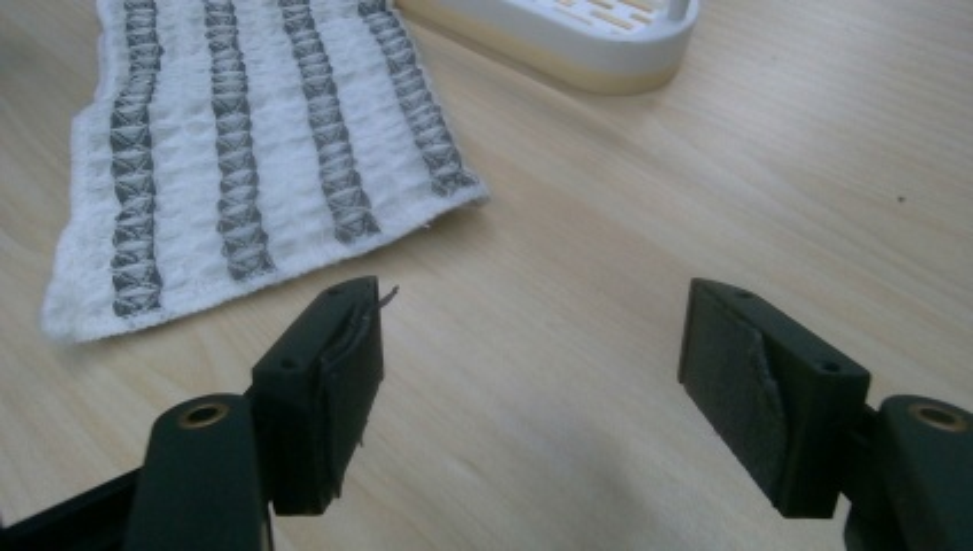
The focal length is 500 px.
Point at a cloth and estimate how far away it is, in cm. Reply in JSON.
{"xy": [265, 154], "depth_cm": 18.6}
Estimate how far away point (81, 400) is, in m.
0.143
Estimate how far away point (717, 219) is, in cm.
17.2
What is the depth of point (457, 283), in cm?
16.1
